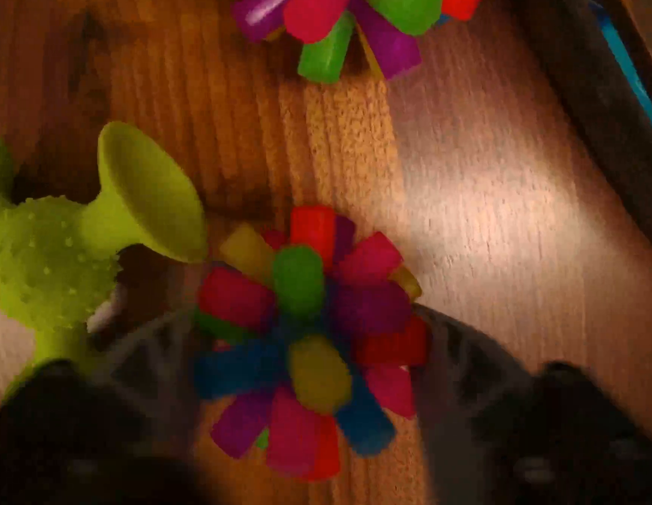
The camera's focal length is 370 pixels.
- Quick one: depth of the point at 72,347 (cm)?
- The depth is 12.0 centimeters.
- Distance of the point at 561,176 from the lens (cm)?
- It's roughly 13.3 centimeters from the lens.
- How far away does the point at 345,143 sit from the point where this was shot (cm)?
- The depth is 13.3 centimeters.
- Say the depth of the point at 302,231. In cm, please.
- Roughly 9.9 centimeters.
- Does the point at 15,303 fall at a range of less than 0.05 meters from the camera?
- nope
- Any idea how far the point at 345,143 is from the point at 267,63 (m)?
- About 0.042 meters, straight-line.
